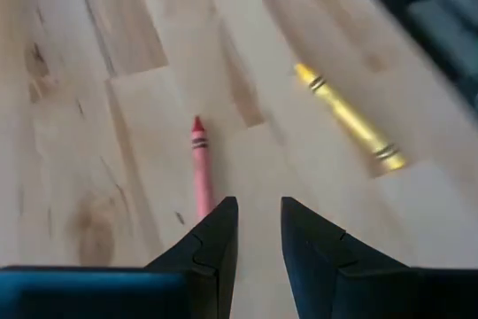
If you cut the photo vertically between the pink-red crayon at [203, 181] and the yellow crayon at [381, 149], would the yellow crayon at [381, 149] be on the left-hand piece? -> no
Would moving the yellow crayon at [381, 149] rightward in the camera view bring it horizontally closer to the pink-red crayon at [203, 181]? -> no
